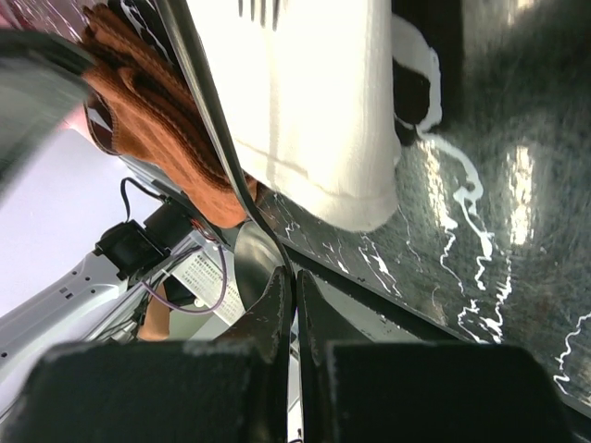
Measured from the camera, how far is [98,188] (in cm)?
78.5

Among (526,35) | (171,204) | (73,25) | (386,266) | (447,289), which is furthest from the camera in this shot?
(171,204)

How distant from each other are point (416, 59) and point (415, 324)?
20.7 cm

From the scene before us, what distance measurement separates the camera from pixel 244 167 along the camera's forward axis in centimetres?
15.2

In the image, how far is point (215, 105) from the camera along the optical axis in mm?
102

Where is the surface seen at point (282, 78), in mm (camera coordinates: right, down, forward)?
(-4, -41, 103)

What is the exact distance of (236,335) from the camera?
77mm

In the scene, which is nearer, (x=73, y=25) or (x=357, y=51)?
(x=357, y=51)

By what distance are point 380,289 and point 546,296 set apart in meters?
0.13

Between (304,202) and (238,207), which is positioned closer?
(304,202)

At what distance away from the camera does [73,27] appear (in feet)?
0.99

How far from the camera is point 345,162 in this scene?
0.330ft

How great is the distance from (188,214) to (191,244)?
43.7 cm

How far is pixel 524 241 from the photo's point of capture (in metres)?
0.12

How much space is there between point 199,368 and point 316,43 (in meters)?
0.08

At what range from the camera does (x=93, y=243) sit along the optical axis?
0.82 metres

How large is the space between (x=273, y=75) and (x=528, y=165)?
75mm

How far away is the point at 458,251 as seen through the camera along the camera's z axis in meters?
0.15

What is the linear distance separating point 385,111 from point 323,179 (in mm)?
31

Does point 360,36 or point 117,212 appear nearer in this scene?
point 360,36

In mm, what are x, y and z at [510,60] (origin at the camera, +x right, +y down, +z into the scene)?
(48, -36, 80)

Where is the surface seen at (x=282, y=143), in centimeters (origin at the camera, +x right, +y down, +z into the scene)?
(-0.4, -2.6, 12.1)

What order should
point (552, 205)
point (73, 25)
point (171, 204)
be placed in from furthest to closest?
point (171, 204) > point (73, 25) > point (552, 205)
